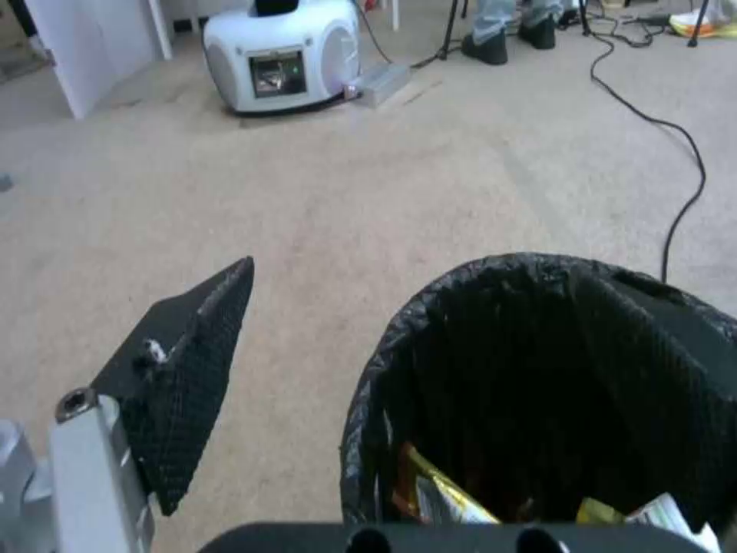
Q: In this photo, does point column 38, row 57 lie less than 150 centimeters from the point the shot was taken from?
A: No.
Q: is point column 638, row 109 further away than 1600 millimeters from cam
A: No.
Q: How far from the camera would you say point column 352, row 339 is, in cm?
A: 57.0 centimeters.
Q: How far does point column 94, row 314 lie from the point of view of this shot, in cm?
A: 66.0 centimeters.
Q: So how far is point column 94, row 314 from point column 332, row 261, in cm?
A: 42.8 centimeters.
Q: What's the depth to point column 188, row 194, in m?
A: 0.907 meters.
